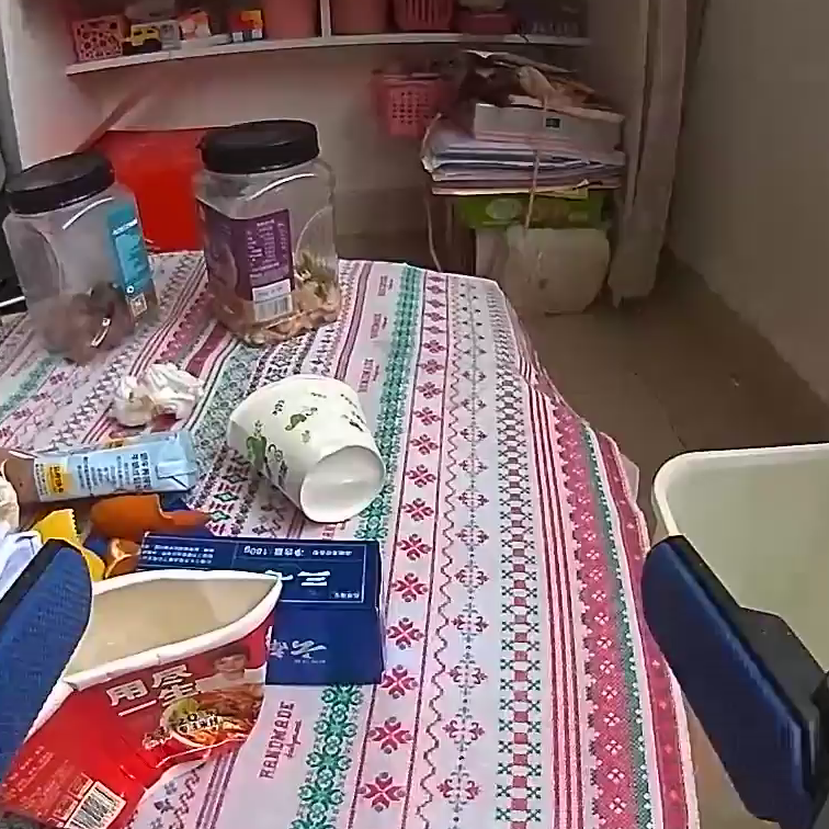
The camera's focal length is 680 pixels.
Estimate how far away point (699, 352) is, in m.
1.009
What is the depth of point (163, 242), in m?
1.089
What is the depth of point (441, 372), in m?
0.498
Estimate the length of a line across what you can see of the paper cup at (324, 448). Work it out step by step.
Physical size ≈ 9.6 cm
Endpoints: (260, 389), (376, 496)
Size in the image = sqrt((376 - 260)^2 + (496 - 389)^2) = 158 px
